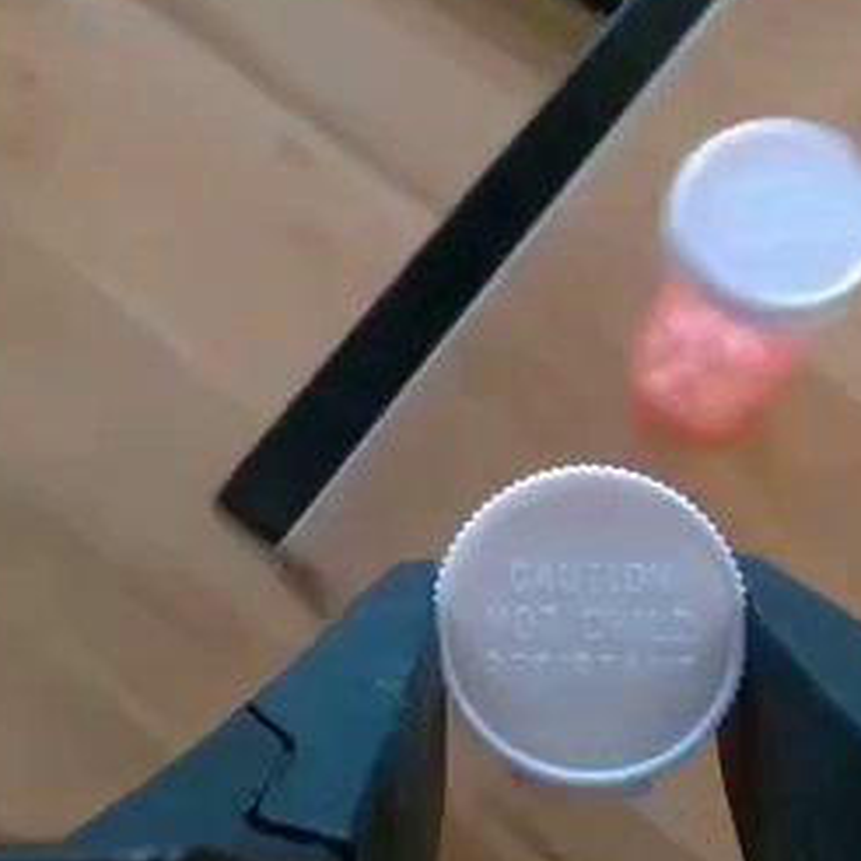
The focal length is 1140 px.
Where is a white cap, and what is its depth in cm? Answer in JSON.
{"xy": [589, 582], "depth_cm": 9.6}
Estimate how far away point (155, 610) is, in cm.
33.3
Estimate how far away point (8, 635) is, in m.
0.329
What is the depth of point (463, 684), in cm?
9.4
